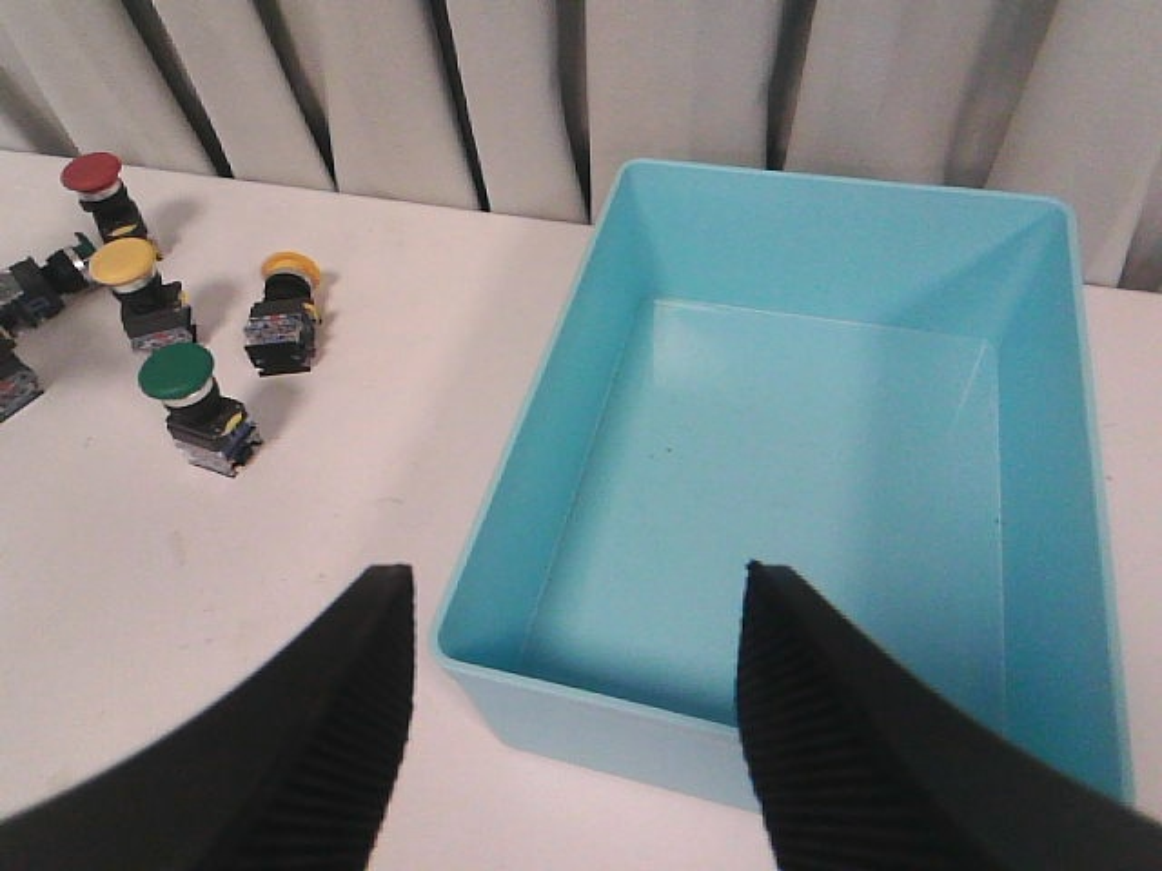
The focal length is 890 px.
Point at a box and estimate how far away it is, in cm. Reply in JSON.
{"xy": [543, 383], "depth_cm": 41.4}
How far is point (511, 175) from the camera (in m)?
0.635
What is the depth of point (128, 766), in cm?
6.9
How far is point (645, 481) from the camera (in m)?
0.496
